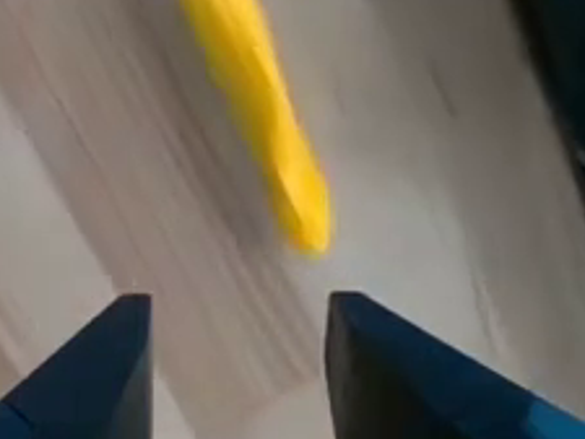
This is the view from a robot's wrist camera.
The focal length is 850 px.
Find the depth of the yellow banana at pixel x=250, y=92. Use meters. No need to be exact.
About 0.17 meters from the camera.

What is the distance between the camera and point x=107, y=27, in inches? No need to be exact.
Close to 7 inches.

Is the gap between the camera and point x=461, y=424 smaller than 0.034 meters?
No

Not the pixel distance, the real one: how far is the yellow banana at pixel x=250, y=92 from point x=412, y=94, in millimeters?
Roughly 38 millimeters in a straight line.

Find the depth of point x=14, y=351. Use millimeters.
Approximately 191 millimeters.

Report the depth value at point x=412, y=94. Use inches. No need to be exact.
Roughly 7 inches from the viewpoint.

